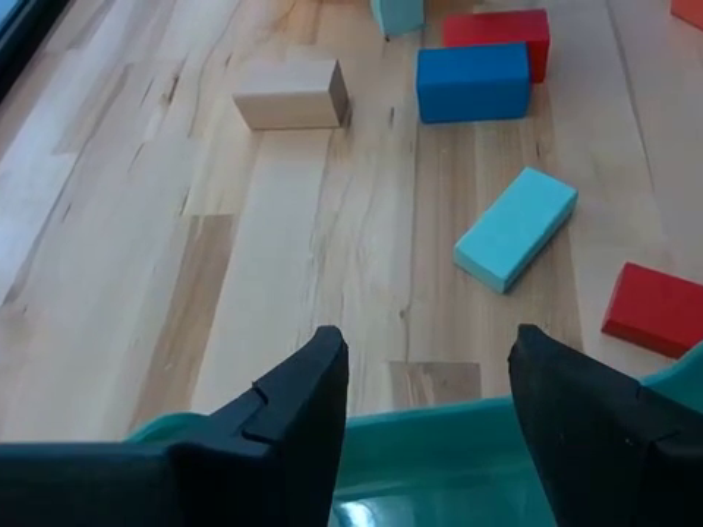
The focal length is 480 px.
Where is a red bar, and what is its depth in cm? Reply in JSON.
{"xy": [686, 311], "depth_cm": 18.8}
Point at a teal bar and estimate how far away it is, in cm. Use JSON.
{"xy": [514, 227], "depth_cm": 21.9}
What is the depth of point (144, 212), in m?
0.281
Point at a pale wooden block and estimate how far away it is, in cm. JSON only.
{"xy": [290, 95], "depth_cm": 27.3}
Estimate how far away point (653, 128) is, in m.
0.254
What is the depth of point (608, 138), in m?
0.256
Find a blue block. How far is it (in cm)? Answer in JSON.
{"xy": [475, 81], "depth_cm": 25.3}
